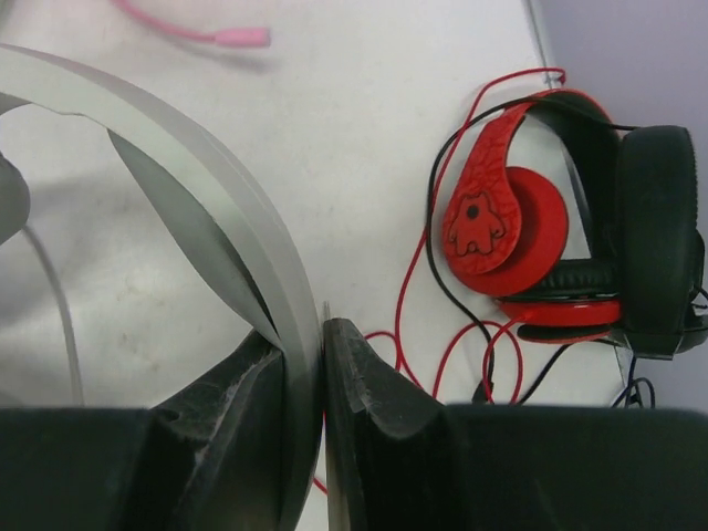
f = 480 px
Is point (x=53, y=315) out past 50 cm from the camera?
nope
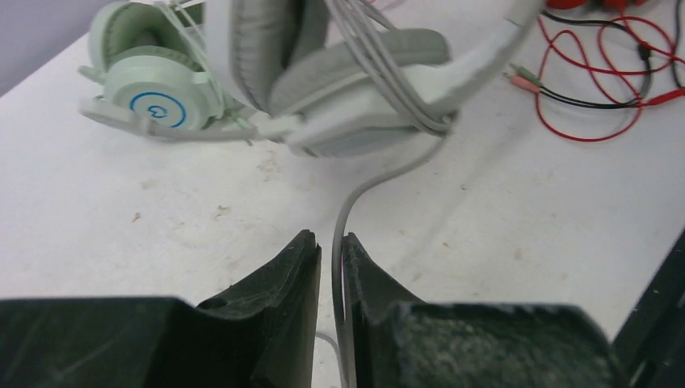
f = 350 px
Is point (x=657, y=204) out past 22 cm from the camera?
yep
